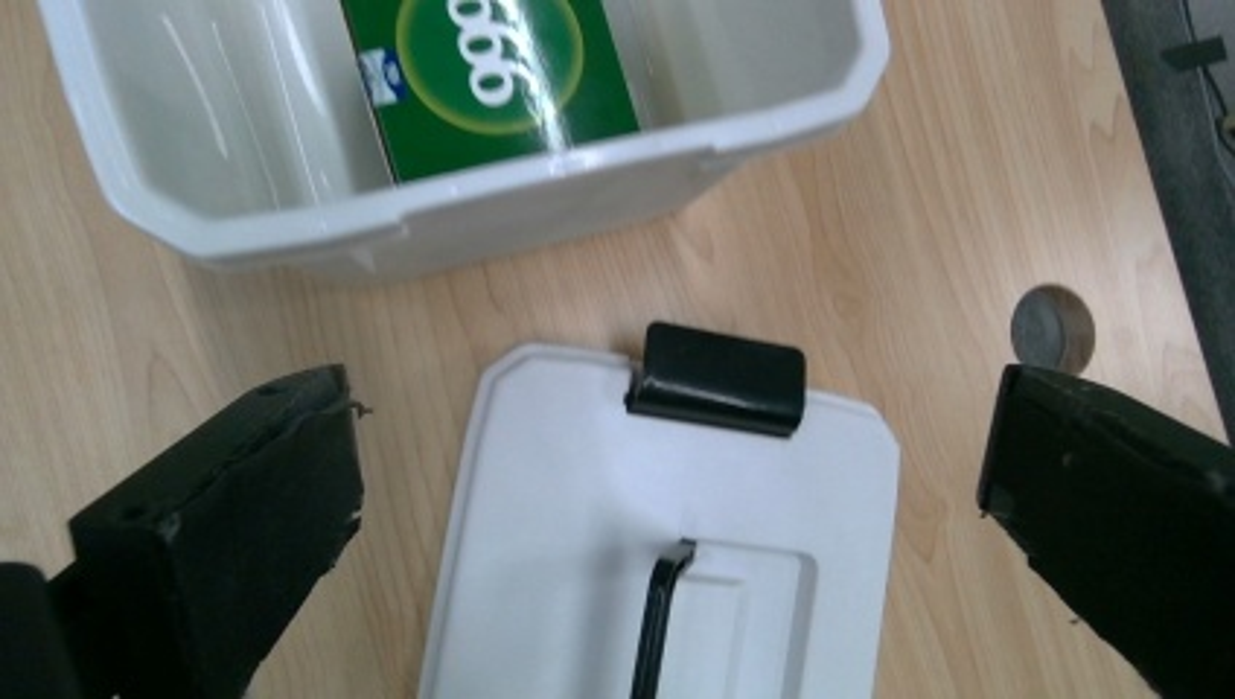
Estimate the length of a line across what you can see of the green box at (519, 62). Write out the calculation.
True span ≈ 7.4 cm
Endpoints: (367, 92), (613, 44)
Span in the image = √((613 - 367)² + (92 - 44)²) = 251 px
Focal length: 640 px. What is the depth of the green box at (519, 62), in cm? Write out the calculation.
Depth = focal length · true span / span in the image = 640 · 7.4 / 251 = 18.9 cm
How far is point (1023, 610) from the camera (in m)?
0.30
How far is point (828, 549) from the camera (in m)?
0.26
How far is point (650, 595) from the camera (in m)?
0.20
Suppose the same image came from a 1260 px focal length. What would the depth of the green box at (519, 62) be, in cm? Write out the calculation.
Depth = focal length · true span / span in the image = 1260 · 7.4 / 251 = 37.1 cm
